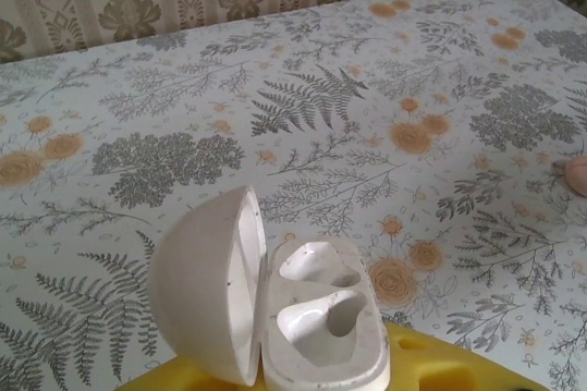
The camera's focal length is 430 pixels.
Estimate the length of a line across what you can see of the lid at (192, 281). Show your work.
Real span ≈ 2.0 cm
Opposite edges: (148, 279), (264, 286)
Span in the image = sqrt((264 - 148)^2 + (286 - 279)^2) = 116 px
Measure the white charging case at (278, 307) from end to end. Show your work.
Real span ≈ 4.2 cm
Opposite edges: (164, 237), (389, 375)
Span in the image = sqrt((389 - 164)^2 + (375 - 237)^2) = 264 px
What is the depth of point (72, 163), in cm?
36.7
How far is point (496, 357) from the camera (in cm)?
30.9
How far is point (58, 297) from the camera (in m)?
0.29
